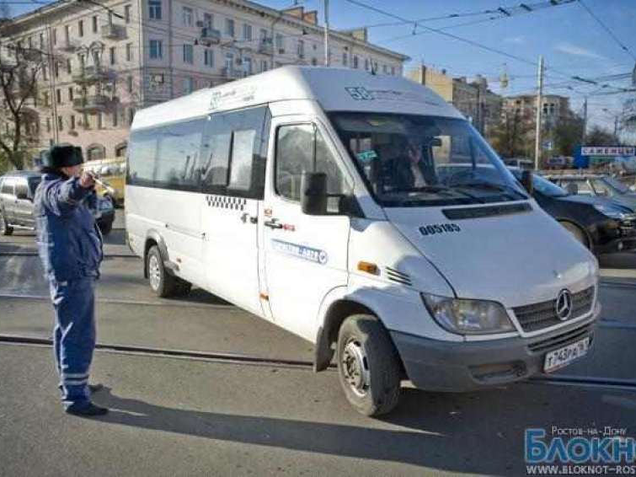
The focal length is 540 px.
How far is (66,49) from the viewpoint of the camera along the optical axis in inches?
2209

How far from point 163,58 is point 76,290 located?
166 feet

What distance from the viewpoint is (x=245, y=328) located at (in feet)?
20.8

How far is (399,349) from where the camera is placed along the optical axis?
3.64 meters

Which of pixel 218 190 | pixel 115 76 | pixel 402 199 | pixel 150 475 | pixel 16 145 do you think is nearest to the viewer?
pixel 150 475

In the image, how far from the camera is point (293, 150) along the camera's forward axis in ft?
15.4

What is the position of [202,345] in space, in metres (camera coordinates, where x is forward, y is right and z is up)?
(5.79, -1.24, -1.15)

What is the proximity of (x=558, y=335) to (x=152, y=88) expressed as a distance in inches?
2019

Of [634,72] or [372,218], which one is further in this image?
[634,72]

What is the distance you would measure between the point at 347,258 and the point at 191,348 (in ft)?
8.20

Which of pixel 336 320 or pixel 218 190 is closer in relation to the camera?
pixel 336 320

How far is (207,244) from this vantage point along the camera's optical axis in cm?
617

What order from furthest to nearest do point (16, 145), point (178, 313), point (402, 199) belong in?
point (16, 145) > point (178, 313) > point (402, 199)

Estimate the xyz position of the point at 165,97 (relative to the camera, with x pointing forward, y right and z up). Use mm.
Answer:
(50262, -14235, 13175)

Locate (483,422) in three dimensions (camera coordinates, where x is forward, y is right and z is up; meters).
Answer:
(4.03, 1.24, -1.38)

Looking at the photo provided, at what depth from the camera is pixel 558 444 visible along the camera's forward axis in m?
3.74

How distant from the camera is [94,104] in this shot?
178 ft

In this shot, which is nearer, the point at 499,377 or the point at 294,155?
the point at 499,377

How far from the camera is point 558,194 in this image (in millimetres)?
10715

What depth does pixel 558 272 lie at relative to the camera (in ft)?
12.4

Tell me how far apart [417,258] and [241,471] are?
178 centimetres

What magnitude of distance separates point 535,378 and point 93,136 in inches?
2307

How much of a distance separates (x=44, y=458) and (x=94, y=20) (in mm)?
58584
